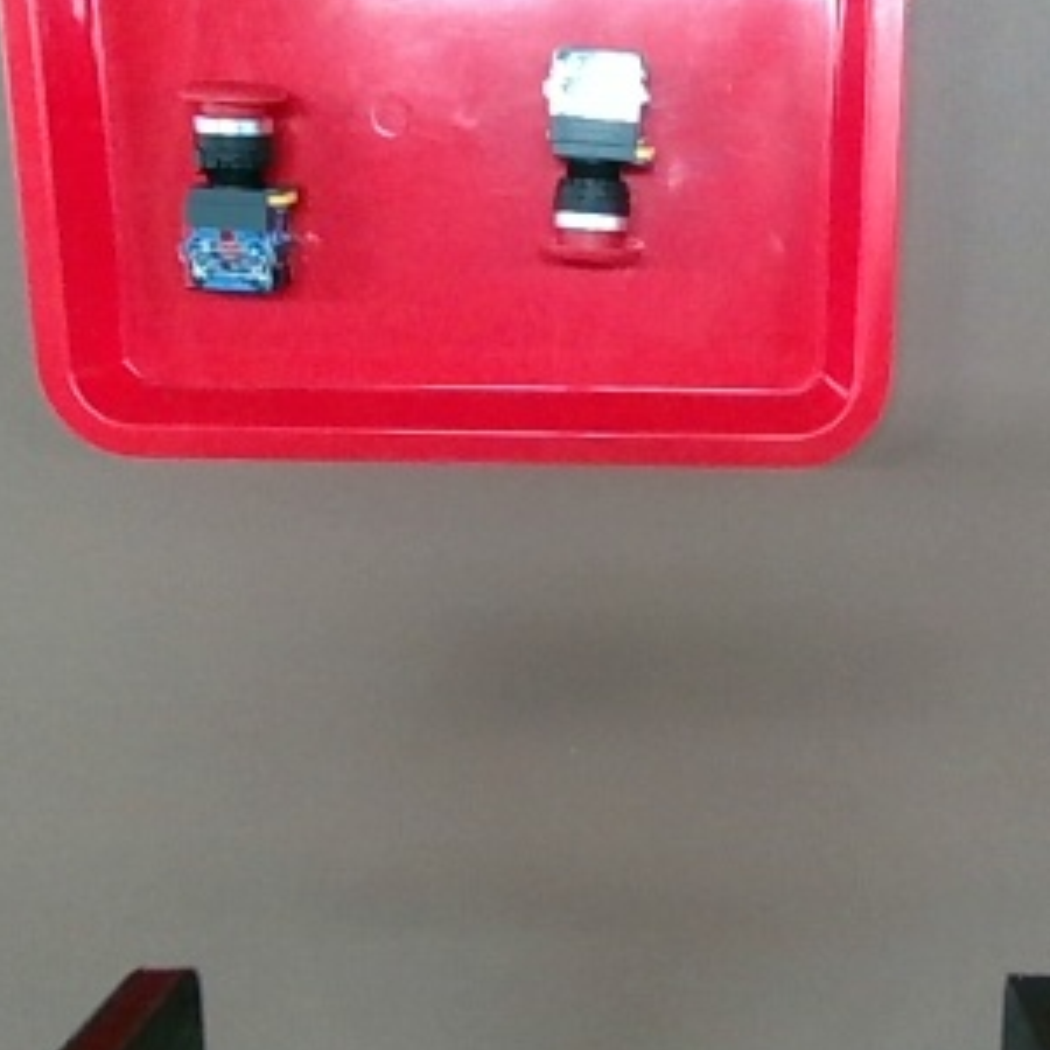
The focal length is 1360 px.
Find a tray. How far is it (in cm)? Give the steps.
Position in the image: (439, 334)
Opposite edges: (8, 88), (904, 100)
Size in pixels = sqrt((904 - 8)^2 + (100 - 88)^2) = 896 px
Actual size: about 33.1 cm
Depth = focal length * actual size / size in pixels = 1360 * 33.1 / 896 = 50.2 cm
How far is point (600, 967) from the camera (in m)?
0.620
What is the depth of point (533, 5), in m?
0.519
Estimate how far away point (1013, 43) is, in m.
0.522
